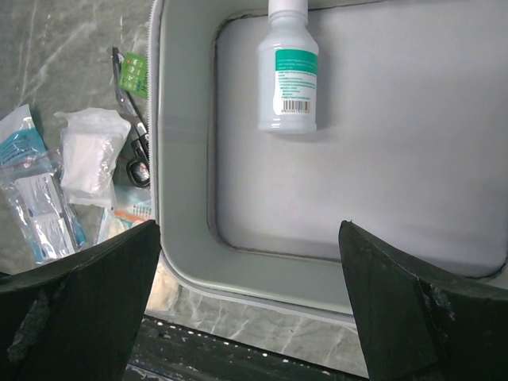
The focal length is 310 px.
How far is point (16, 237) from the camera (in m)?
0.405
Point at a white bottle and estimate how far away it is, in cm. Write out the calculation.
Position in the image: (288, 51)
Edges: (258, 66), (317, 66)
Size in pixels = 317 - 258 = 59 px
True size ≈ 4.2 cm
Depth = focal length × true size / size in pixels = 310 × 4.2 / 59 = 22.1 cm
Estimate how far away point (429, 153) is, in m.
0.231
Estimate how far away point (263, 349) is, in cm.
30.3
